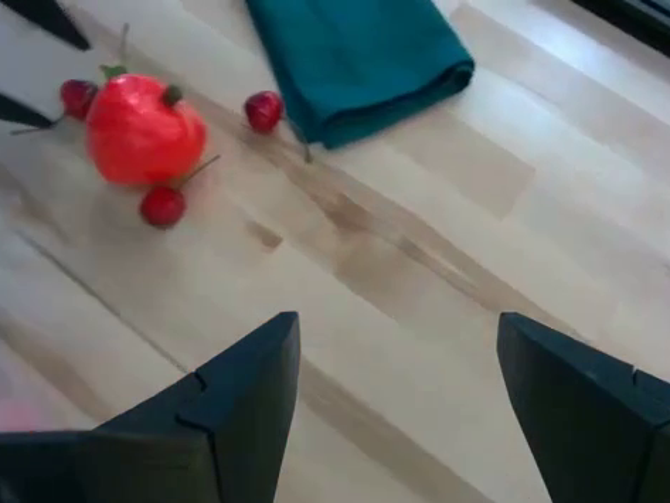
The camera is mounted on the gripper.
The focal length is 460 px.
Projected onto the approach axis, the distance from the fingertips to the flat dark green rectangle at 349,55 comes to 225 millimeters.
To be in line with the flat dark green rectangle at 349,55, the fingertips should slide 23 millimeters left.
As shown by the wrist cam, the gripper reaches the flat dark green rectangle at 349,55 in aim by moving up.
